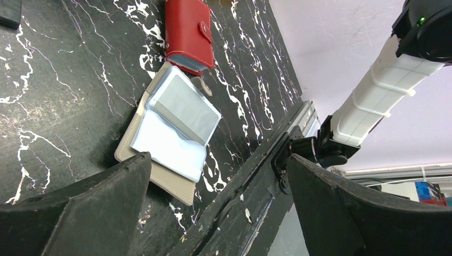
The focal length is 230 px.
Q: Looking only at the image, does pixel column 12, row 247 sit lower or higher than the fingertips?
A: Pixel column 12, row 247 is lower in the image.
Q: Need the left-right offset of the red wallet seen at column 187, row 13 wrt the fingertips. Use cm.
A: Estimate: 4.5 centimetres to the left.
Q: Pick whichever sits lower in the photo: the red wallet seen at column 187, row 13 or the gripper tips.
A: In the photo, the gripper tips appear lower than the red wallet seen at column 187, row 13.
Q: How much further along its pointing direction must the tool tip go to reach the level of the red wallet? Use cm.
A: Close to 24.1 centimetres.
